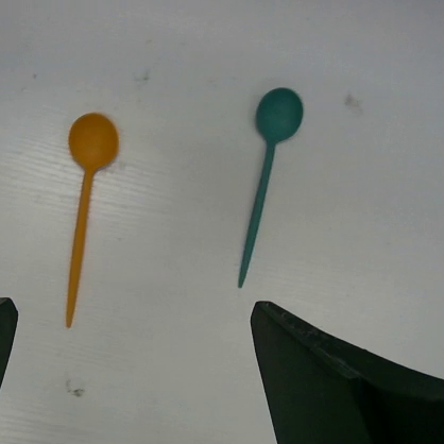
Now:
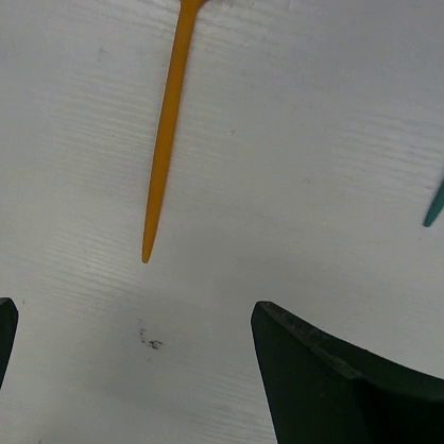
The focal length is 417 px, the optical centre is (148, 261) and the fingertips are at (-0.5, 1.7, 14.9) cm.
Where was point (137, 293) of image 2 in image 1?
[63, 353]
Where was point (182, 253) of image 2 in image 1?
[93, 319]
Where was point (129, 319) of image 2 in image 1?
[57, 374]
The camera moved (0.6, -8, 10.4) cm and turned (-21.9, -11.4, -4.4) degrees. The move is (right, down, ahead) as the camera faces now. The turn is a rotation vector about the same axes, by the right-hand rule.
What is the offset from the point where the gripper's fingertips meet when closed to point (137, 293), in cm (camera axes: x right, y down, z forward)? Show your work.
Match in image 1: (63, 353)
Lens distortion: small
Without the rotation = (63, 353) rotated by (21.9, 11.4, 4.4) degrees = (148, 187)
Parallax in y = 187 − 293 = -106 px
Pixels from centre = 187 − 261 = -74 px
Depth = (focal length × move down − pixels from centre × move ahead) / parallax = (417 × (-8) − (-74) × 10.4) / (-106) = (-3336 − (-769.6)) / (-106) = -2566.4 / (-106) = 24.2 cm
Right of the camera = (x − centre x) × depth / focal length = (137 − 148) × 24.2 / 417 = -0.6 cm
Down from the camera = (y − centre y) × depth / focal length = (293 − 261) × 24.2 / 417 = 1.9 cm
Offset = (right, down, depth) − fingertips = (-0.6, 1.9, 24.2) − (-0.5, 1.7, 14.9) = (-0.1, 0.2, 9.3) cm
Would closing now pinch that exact spot? no
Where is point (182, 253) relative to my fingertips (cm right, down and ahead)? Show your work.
Match in image 1: (93, 319)
Lens distortion: small
Without the rotation = (93, 319) rotated by (21.9, 11.4, 4.4) degrees = (179, 156)
Parallax in y = 156 − 253 = -97 px
Pixels from centre = 156 − 261 = -105 px
Depth = (focal length × move down − pixels from centre × move ahead) / parallax = (417 × (-8) − (-105) × 10.4) / (-97) = (-3336 − (-1092)) / (-97) = -2244 / (-97) = 23.1 cm
Right of the camera = (x − centre x) × depth / focal length = (182 − 148) × 23.1 / 417 = 1.9 cm
Down from the camera = (y − centre y) × depth / focal length = (253 − 261) × 23.1 / 417 = -0.4 cm
Offset = (right, down, depth) − fingertips = (1.9, -0.4, 23.1) − (-0.5, 1.7, 14.9) = (2.4, -2.1, 8.2) cm
Would closing now pinch that exact spot? no
